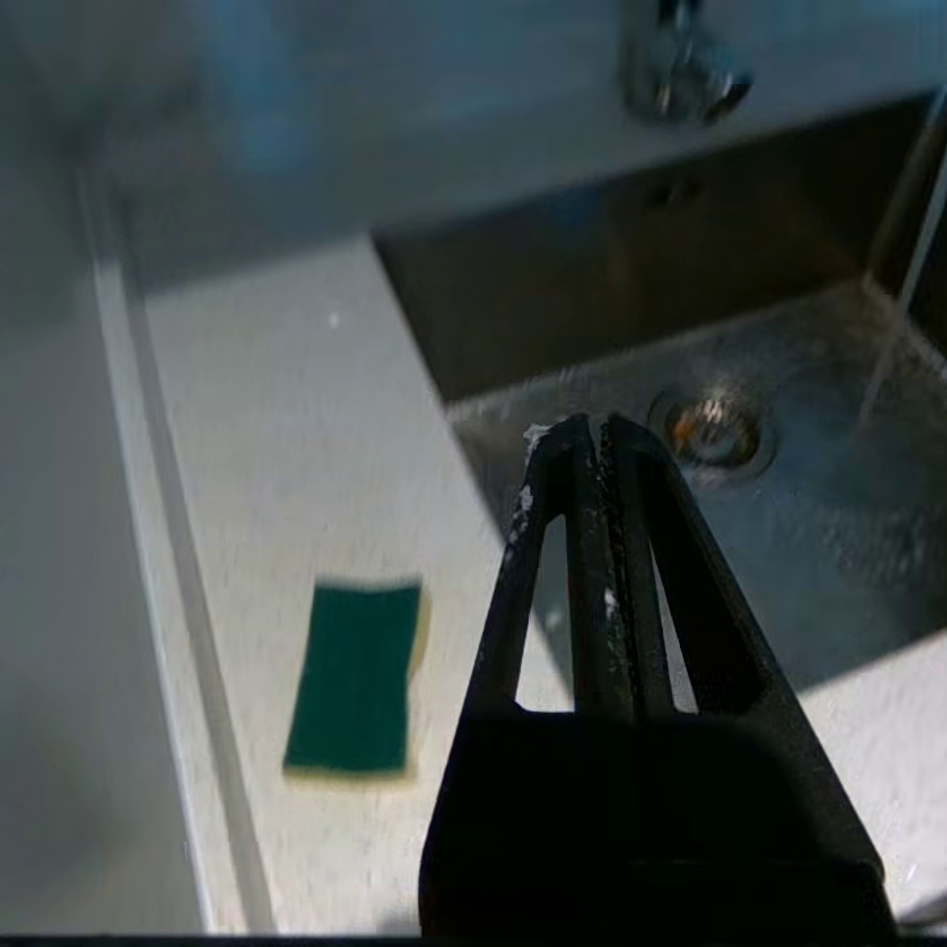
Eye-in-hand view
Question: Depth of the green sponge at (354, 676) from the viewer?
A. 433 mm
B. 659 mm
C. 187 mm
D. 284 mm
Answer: A

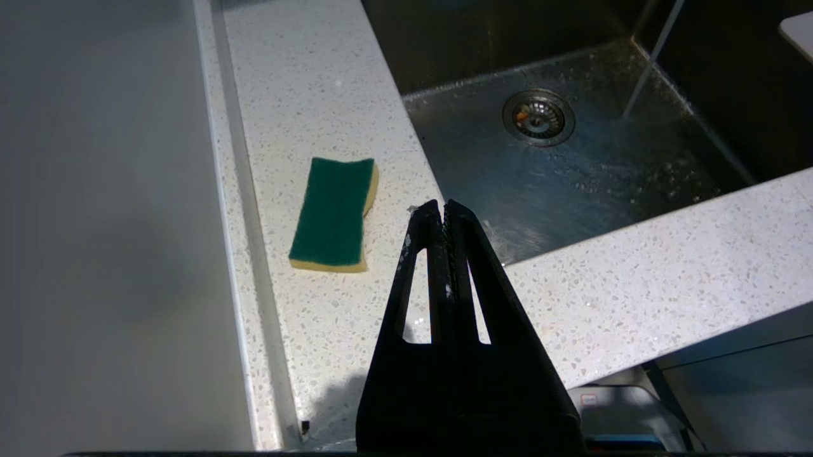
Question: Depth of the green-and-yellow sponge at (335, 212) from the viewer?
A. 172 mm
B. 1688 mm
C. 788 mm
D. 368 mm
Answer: D

